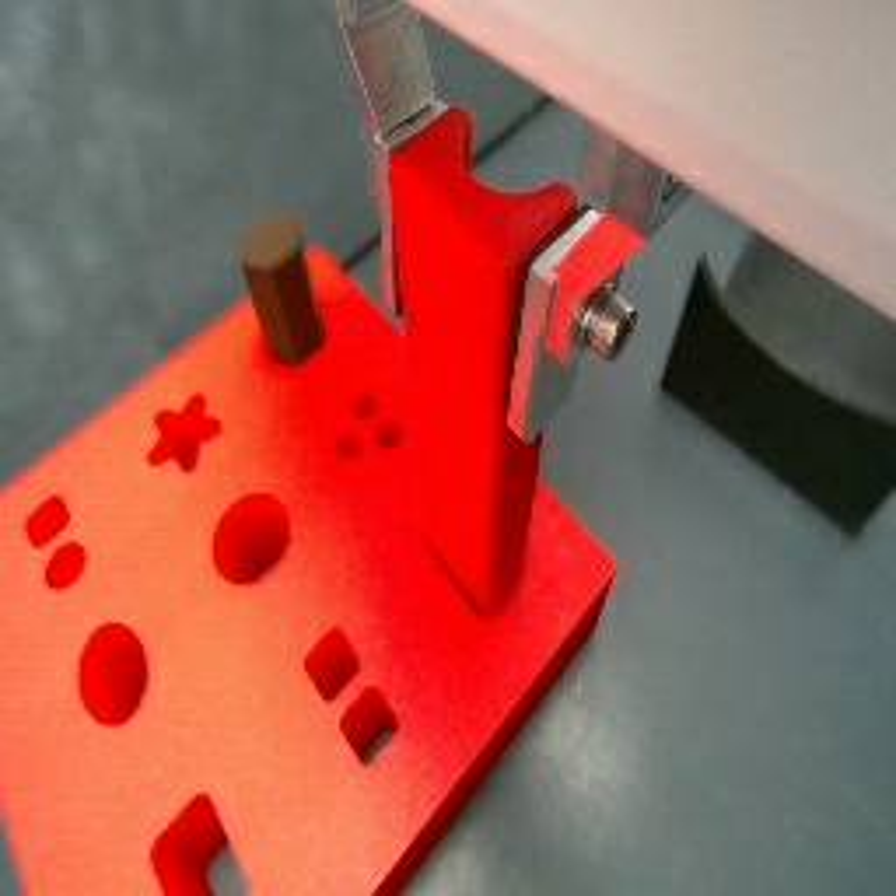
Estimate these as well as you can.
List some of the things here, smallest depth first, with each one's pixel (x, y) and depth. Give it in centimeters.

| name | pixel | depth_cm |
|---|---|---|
| red board with holes | [229, 617] | 23.7 |
| brown hexagonal peg | [274, 271] | 26.1 |

